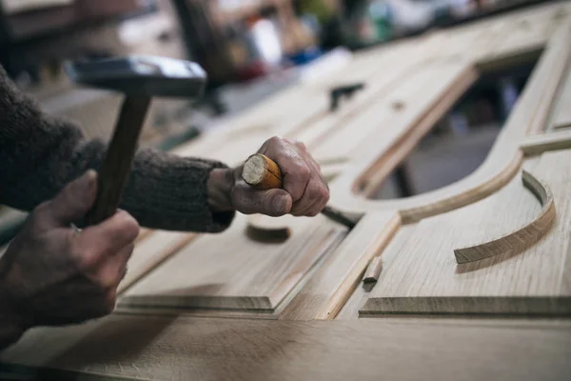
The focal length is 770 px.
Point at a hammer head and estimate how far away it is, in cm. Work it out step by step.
Position in the image: (141, 75)
Edges: (65, 68), (206, 81)
Span in pixels = √((206 − 65)² + (81 − 68)²) = 142 px
Actual span ≈ 12.5 cm
Distance from the camera = focal length × actual span / span in pixels = 770 × 12.5 / 142 = 67.8 cm
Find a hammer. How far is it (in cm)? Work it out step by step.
Position in the image: (131, 111)
Edges: (88, 224), (152, 56)
Span in pixels = √((152 − 88)² + (224 − 56)²) = 180 px
Actual span ≈ 15.7 cm
Distance from the camera = focal length × actual span / span in pixels = 770 × 15.7 / 180 = 67.2 cm
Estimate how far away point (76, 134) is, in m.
0.871
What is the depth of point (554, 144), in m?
0.801
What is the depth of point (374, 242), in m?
0.725
